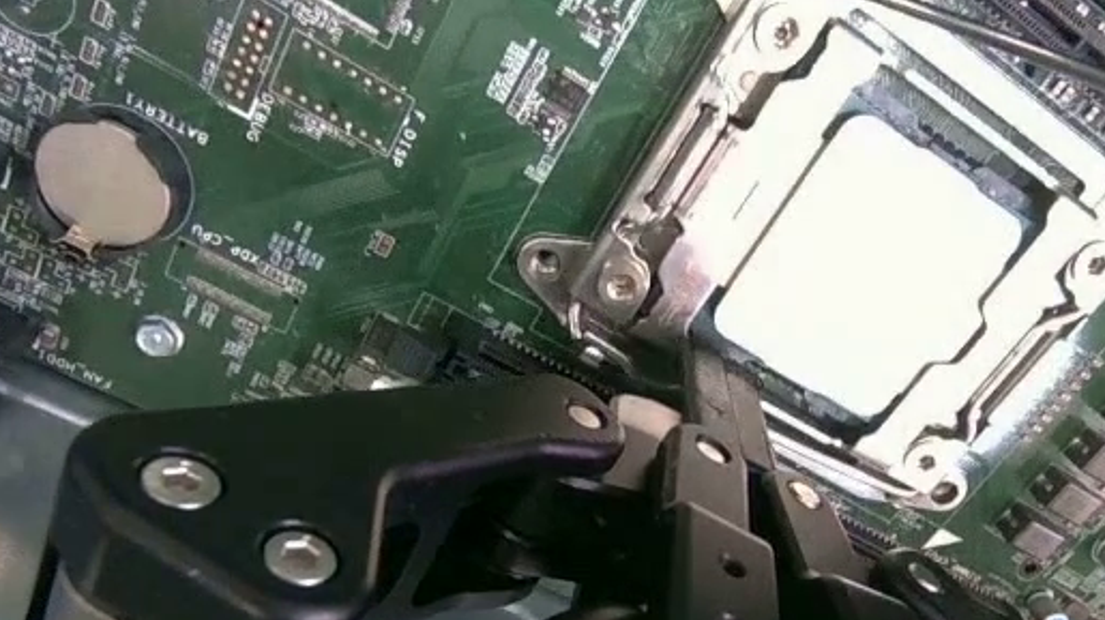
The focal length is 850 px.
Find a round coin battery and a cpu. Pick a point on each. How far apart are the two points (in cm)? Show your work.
Round coin battery: pixel (106, 183), depth ≈ 13.1 cm
Cpu: pixel (876, 273), depth ≈ 14.5 cm
Offset across the image ≈ 12.4 cm
Depth offset = 14.5 - 13.1 = 1.4 cm
Total distance = sqrt(offset across the image^2 + depth offset^2) = sqrt(12.4^2 + 1.4^2) = 12.5 cm
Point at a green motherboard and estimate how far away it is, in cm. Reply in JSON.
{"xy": [430, 121], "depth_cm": 13.6}
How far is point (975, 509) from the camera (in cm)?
17.9
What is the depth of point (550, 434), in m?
0.107
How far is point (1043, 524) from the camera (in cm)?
17.6
